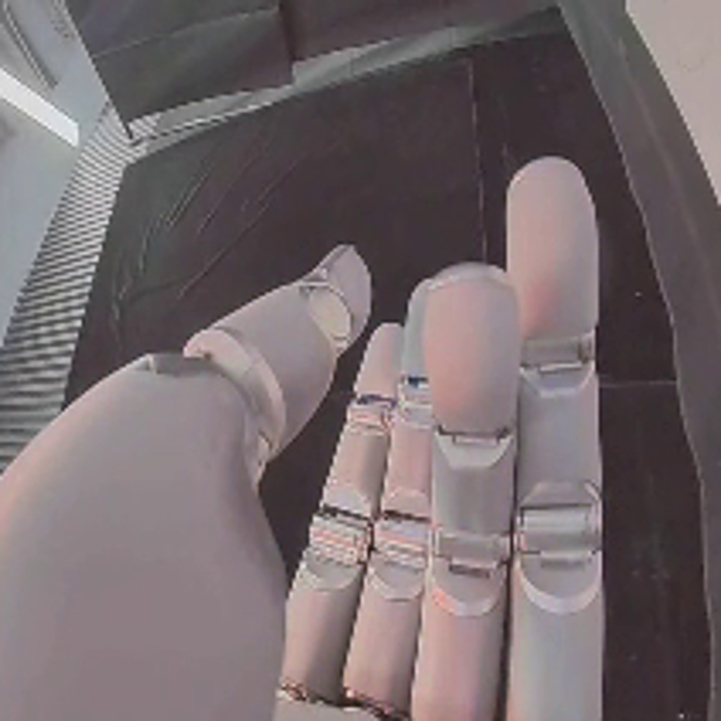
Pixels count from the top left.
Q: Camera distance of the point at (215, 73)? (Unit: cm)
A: 128.3 cm
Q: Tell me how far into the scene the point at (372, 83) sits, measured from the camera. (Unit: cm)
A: 120.9 cm
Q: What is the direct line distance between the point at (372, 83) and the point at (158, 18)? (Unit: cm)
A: 62.4 cm
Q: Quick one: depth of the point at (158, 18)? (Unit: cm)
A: 112.5 cm
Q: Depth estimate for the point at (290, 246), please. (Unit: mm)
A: 1011 mm
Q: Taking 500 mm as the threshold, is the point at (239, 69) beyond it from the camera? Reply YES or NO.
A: YES
